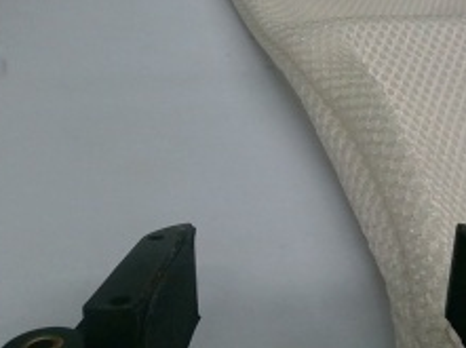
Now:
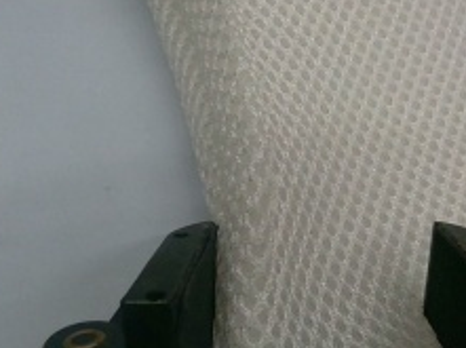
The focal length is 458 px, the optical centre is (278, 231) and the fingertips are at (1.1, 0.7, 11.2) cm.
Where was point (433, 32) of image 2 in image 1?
out of view
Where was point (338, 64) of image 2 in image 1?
[461, 151]
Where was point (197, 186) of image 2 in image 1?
[363, 244]
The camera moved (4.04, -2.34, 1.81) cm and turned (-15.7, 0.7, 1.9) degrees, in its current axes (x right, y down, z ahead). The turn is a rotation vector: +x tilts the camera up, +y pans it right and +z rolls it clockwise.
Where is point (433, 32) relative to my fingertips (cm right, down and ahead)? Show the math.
Same point in image 1: out of view, so can't triangulate
Depth ≈ 15.1 cm
Right of the camera = (x - centre x) * depth / focal length = (433 - 278) * 15.1 / 458 = 5.1 cm
Down from the camera = (y - centre y) * depth / focal length = (32 - 231) * 15.1 / 458 = -6.6 cm
Offset = (right, down, depth) - fingertips = (5.1, -6.6, 15.1) - (1.1, 0.7, 11.2) = (4.0, -7.3, 3.9) cm
Between the fingers? no
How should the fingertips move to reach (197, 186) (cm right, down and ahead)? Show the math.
Same point in image 1: (363, 244)
Lens distortion: small
Without the rotation = (363, 244) rotated by (15.7, -0.7, -1.9) degrees = (358, 113)
Shift in x = 358 - 197 = 161 px
Pixels from centre = 358 - 278 = 80 px
Depth = (focal length * move right - pixels from centre * move ahead) / shift = (458 * 4.04 - 80 * 1.81) / 161 = (1850.32 - 144.8) / 161 = 1705.52 / 161 = 10.6 cm
Right of the camera = (x - centre x) * depth / focal length = (197 - 278) * 10.6 / 458 = -1.9 cm
Down from the camera = (y - centre y) * depth / focal length = (186 - 231) * 10.6 / 458 = -1.0 cm
Offset = (right, down, depth) - fingertips = (-1.9, -1.0, 10.6) - (1.1, 0.7, 11.2) = (-3.0, -1.7, -0.6) cm
Between the fingers? no
